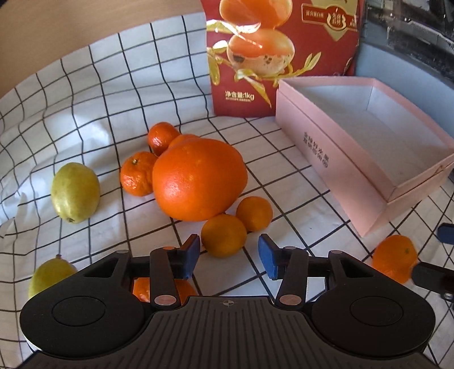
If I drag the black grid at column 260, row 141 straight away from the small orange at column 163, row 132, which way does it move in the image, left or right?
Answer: right
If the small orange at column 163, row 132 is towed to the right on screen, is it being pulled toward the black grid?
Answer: yes
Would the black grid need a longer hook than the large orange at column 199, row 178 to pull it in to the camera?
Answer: yes
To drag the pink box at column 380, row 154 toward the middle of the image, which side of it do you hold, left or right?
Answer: left
